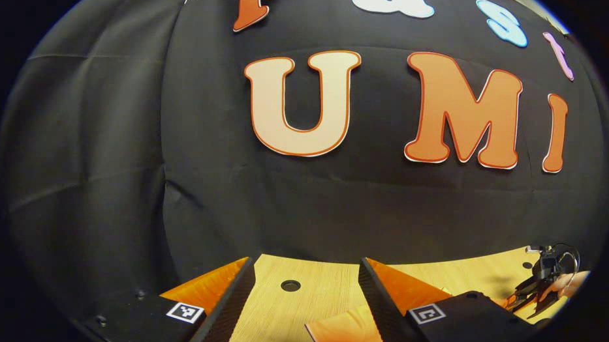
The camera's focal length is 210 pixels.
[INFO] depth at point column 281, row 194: 606 millimeters
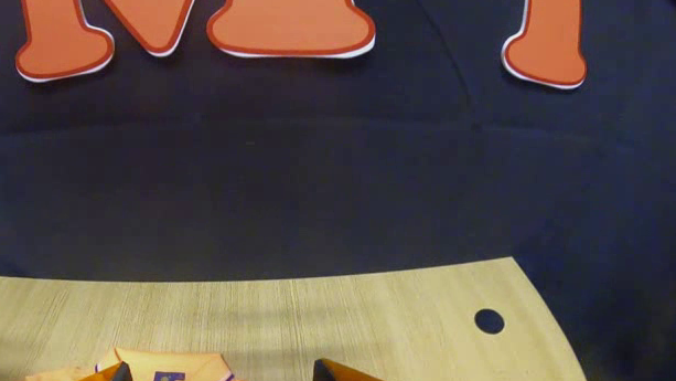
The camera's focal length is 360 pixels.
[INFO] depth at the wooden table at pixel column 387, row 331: 461 millimeters
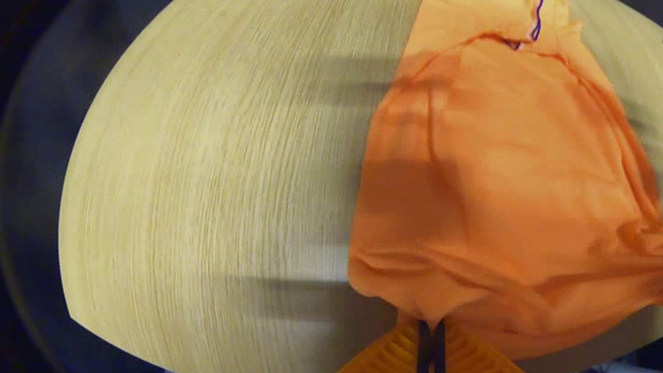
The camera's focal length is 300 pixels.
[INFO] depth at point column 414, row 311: 147 millimeters
